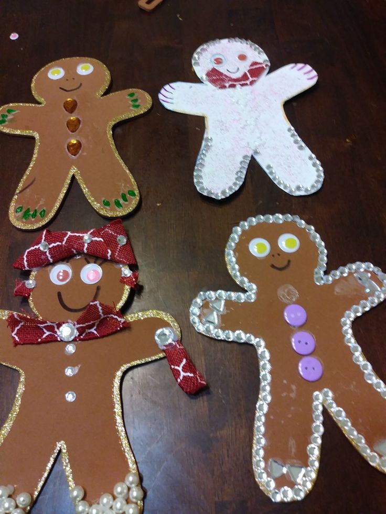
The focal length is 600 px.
Estimate the camera's range to the red ribbon bow at (78, 243). [inches]
16.2 inches
What's the distance to the gingerbread man cutout at (245, 118) from the camera position in inches?
18.6 inches
What is the distance between the gingerbread man cutout at (245, 118) and the red ribbon bow at (78, 243), measured point to point in inches?
6.5 inches
How far away does point (27, 79) sit from the point where this was shot in inches?
20.2 inches
Estimate the true distance between point (27, 79) and point (188, 195). [inches]
7.2 inches
From this vantage point, how far off is point (119, 215) in inches?
17.2 inches
